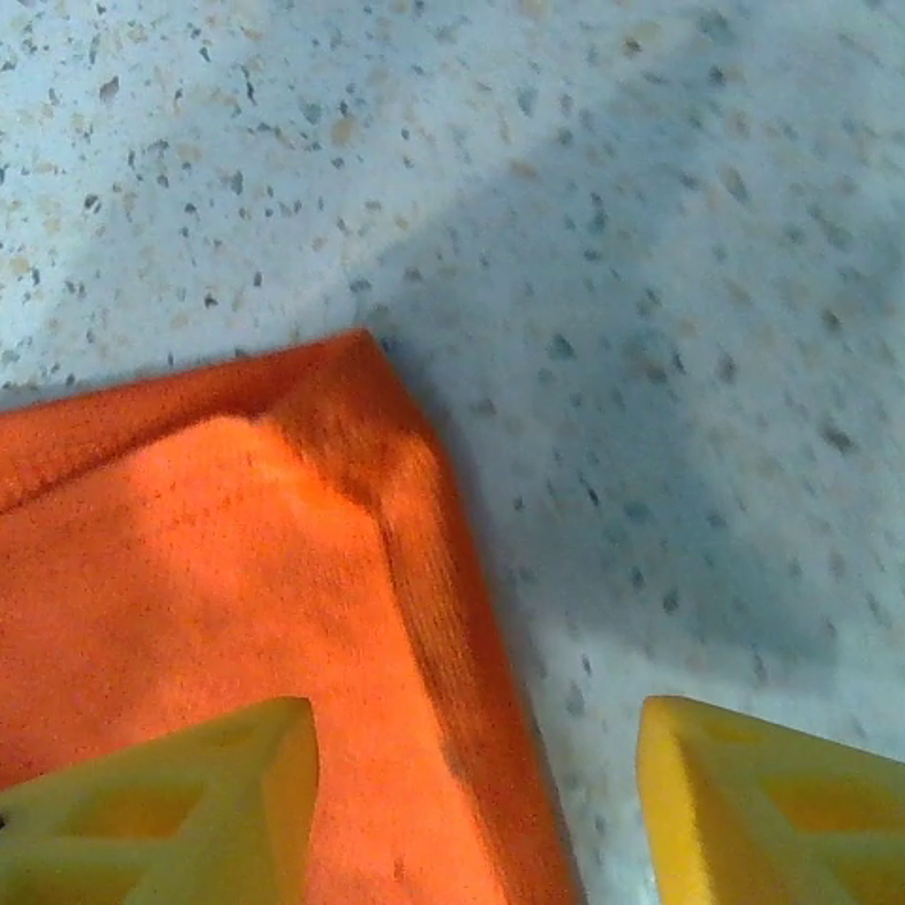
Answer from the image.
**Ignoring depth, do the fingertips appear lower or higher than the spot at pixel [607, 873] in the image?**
higher

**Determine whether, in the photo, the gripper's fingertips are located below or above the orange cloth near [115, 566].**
below

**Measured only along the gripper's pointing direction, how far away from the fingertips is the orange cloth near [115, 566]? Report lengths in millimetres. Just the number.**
33

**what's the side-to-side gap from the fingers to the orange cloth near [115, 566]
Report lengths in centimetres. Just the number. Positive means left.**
+6.0

